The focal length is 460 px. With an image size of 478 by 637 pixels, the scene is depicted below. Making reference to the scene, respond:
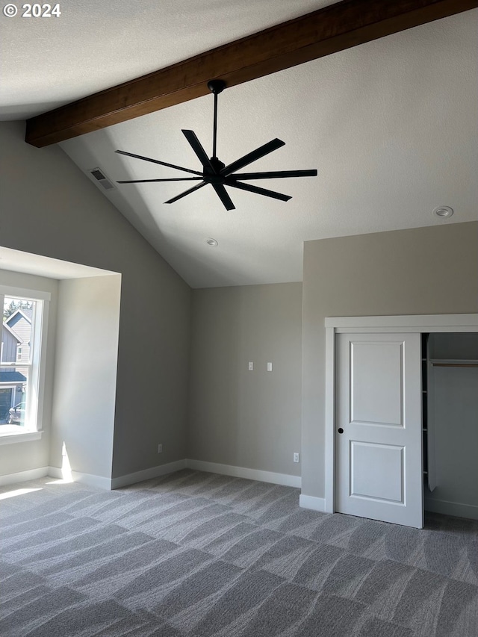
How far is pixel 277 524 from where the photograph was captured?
169 inches

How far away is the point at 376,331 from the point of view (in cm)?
464

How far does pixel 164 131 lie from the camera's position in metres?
4.20

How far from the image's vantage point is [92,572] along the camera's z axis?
325 cm

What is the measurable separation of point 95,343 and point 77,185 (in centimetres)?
185

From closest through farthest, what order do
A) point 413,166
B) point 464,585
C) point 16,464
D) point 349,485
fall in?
1. point 464,585
2. point 413,166
3. point 349,485
4. point 16,464

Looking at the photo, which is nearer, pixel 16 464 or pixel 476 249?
pixel 476 249

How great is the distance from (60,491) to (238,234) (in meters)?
3.52

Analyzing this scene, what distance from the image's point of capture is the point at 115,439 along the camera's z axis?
5.28 meters

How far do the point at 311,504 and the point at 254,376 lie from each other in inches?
70.3

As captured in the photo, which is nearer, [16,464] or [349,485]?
[349,485]

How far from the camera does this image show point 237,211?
16.0 feet

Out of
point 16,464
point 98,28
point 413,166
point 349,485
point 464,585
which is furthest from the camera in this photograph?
point 16,464

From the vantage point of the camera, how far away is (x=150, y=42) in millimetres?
3020

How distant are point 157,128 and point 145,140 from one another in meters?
0.21

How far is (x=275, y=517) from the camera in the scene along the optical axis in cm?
450

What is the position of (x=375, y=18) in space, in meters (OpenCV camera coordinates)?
(0.79, -1.74, 2.66)

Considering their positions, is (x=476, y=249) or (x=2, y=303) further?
(x=2, y=303)

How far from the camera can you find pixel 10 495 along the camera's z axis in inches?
195

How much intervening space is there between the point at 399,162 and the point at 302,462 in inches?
122

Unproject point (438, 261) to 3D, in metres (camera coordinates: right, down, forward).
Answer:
(1.91, -0.54, 4.38)

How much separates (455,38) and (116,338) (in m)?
4.26

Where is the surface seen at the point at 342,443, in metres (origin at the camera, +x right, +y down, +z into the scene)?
(1.07, 1.29, 4.73)
